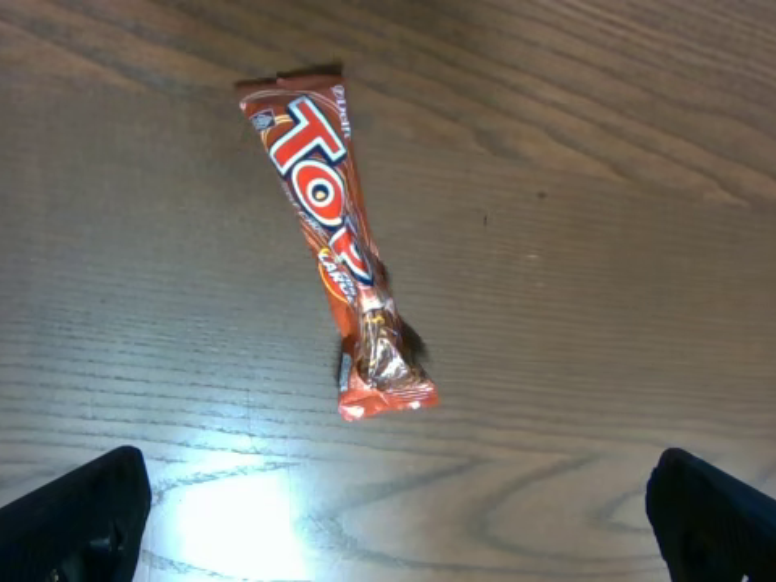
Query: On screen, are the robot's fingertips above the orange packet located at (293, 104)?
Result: no
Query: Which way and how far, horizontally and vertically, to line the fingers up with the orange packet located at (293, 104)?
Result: left: 1.8 in, then up: 1.7 in
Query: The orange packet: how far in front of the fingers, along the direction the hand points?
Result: about 7.0 in
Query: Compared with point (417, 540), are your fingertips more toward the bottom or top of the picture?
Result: top
